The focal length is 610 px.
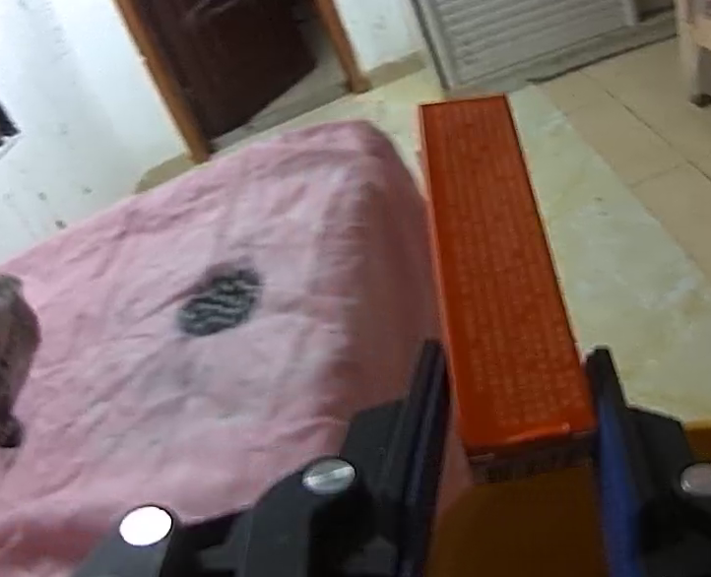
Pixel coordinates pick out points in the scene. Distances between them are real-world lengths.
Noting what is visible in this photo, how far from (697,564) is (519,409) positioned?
41 mm

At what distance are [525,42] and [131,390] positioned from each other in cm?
203.1

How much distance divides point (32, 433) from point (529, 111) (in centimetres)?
188.2

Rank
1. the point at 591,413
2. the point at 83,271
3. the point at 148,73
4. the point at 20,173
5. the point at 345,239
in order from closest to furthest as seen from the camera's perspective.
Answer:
the point at 591,413 → the point at 345,239 → the point at 83,271 → the point at 20,173 → the point at 148,73

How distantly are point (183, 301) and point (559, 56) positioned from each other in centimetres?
202.3

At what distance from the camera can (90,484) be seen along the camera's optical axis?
23.4 centimetres

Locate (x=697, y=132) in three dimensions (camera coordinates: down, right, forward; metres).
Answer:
(-0.424, 0.924, 1.426)

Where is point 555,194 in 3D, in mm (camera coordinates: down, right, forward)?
(-244, 518, 1502)

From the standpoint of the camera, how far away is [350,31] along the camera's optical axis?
2498 mm

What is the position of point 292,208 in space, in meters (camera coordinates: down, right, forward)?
(-0.043, -0.035, 0.334)

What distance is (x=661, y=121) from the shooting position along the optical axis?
1.53 metres

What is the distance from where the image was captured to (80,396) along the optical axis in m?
0.29

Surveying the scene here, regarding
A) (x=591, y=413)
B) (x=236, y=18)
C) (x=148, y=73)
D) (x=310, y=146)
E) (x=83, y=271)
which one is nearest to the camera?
(x=591, y=413)

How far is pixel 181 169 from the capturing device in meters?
2.79

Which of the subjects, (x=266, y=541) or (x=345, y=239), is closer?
(x=266, y=541)

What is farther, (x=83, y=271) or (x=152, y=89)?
(x=152, y=89)

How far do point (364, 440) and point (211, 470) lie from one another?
0.449 ft

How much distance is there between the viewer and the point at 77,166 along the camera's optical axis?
2.28 m

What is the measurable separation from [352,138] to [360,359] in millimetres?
179

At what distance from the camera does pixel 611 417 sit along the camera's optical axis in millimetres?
90

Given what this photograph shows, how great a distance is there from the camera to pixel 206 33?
104.72 inches

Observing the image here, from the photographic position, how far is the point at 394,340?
0.27 m
